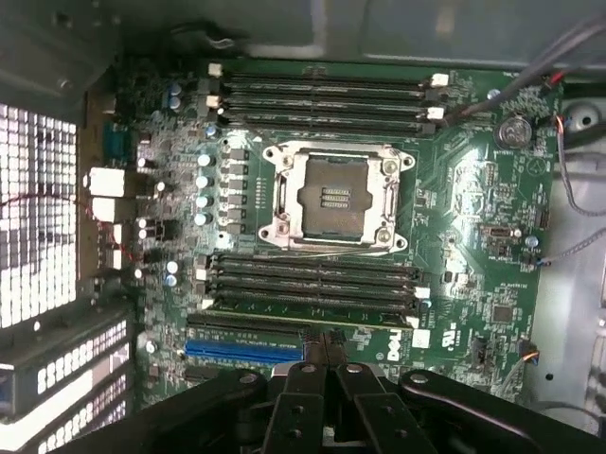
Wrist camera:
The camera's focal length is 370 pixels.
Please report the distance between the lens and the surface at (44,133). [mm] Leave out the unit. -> 209
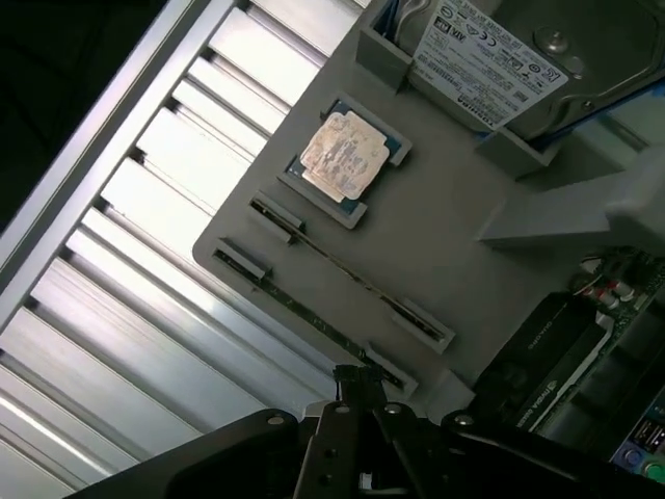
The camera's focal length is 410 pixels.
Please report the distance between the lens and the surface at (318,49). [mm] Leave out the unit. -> 261
